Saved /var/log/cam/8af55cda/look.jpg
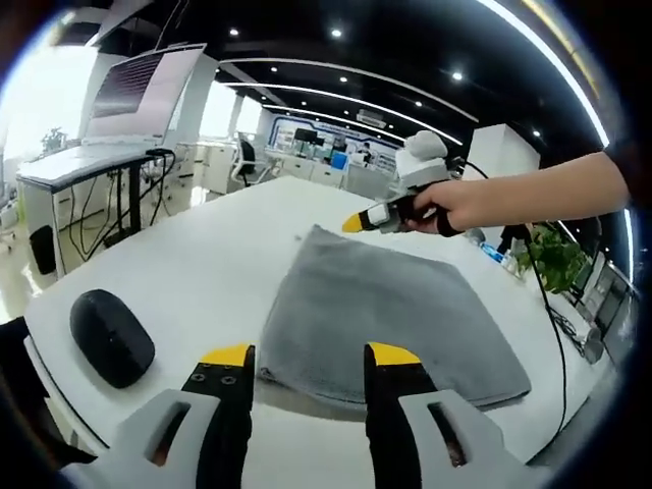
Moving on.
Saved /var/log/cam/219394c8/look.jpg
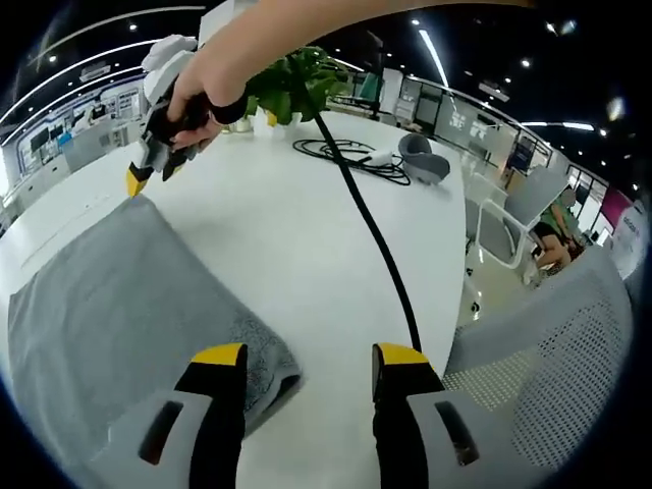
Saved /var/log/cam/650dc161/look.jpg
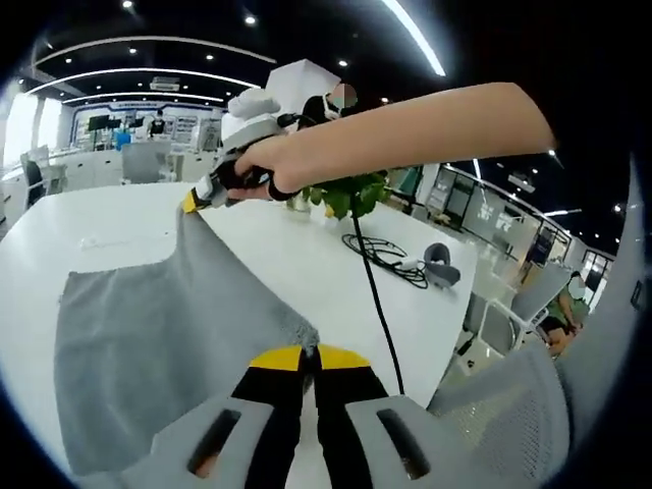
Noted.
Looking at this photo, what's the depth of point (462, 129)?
Approx. 4.3 inches.

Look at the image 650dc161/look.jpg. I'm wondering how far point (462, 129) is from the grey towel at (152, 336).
Approx. 14.6 inches.

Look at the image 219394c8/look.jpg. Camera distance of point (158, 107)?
Approx. 5.1 inches.

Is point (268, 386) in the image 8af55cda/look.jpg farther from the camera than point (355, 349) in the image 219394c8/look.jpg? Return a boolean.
False

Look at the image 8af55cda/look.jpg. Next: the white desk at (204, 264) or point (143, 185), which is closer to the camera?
The white desk at (204, 264).

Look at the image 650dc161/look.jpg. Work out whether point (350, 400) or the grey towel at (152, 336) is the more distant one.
The grey towel at (152, 336).

